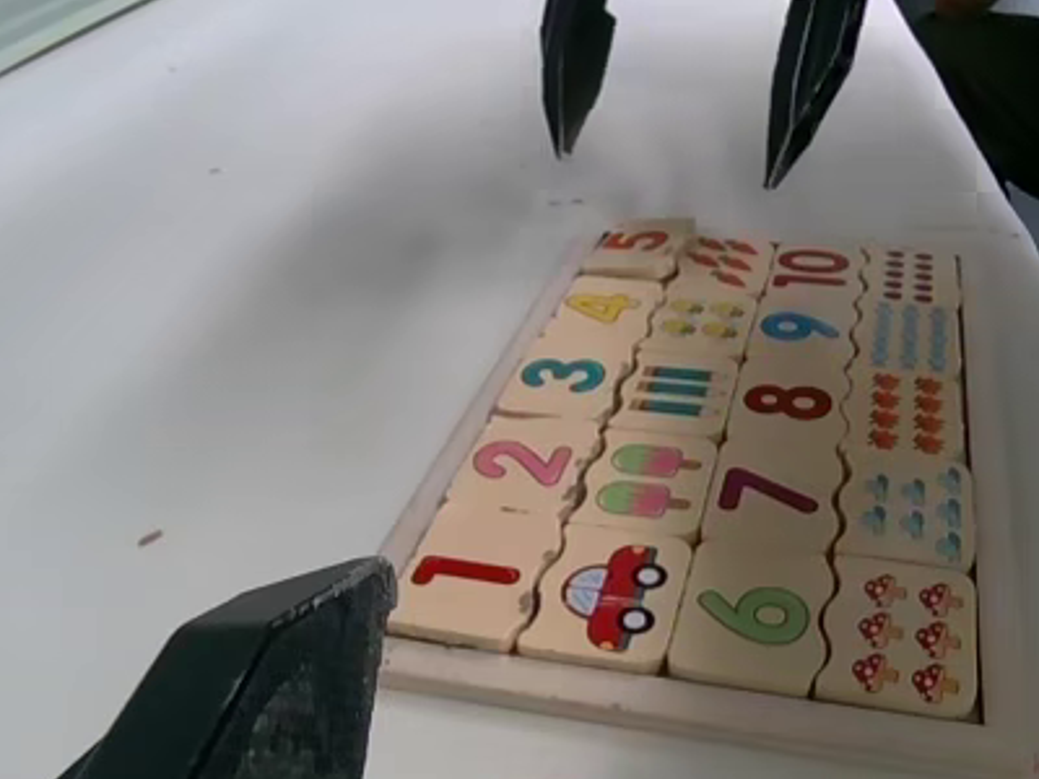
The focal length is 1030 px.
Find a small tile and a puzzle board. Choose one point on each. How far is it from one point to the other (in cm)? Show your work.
Small tile: at (479, 562), depth ≈ 20.9 cm
Puzzle board: at (710, 515), depth ≈ 21.9 cm
Difference in the image plane ≈ 4.9 cm
Depth difference = 21.9 − 20.9 = 1.0 cm
Straight-line distance = √(difference in the image plane² + depth difference²) = √(4.9² + 1.0²) = 5.0 cm
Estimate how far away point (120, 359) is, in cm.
28.4
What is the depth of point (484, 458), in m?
0.239
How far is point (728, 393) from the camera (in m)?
0.256
